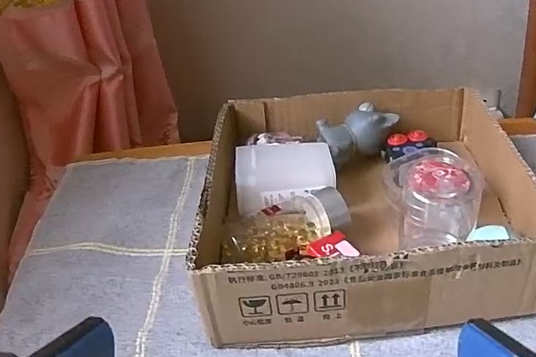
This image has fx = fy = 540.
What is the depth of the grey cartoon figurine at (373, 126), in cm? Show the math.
Real span: about 7.4 cm
Endpoints: (327, 144), (399, 117)
Apparent span = sqrt((399 - 327)^2 + (144 - 117)^2) = 77 px
Distance from the camera = focal length * real span / apparent span = 540 * 7.4 / 77 = 51.9 cm
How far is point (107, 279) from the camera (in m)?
0.43
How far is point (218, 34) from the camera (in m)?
1.02
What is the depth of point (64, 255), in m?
0.45
